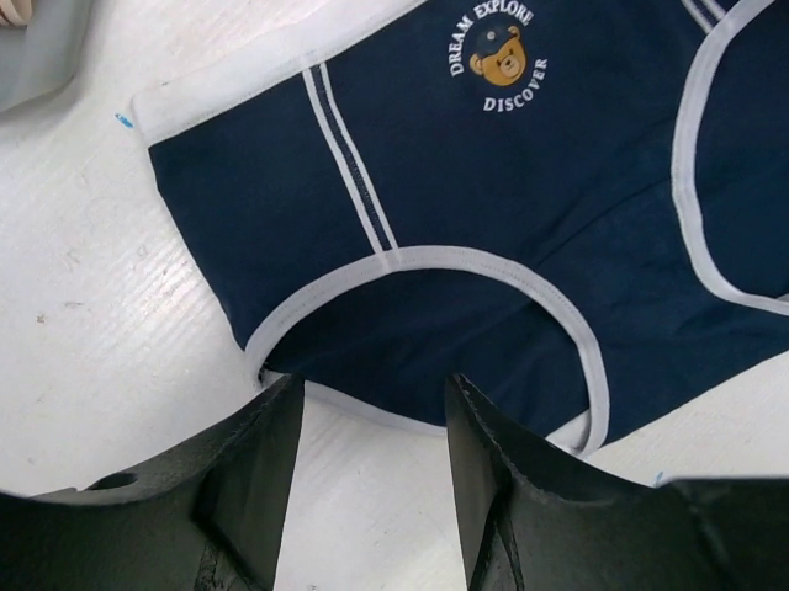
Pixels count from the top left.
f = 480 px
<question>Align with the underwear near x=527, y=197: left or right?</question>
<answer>Right.</answer>
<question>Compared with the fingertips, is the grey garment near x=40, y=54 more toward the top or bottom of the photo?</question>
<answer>Top.</answer>
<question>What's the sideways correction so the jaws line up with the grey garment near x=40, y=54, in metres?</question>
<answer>Left by 0.106 metres.</answer>
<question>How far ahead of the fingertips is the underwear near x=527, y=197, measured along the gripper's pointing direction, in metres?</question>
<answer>Around 0.074 metres.</answer>
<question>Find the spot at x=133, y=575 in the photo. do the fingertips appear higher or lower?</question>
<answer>Higher.</answer>
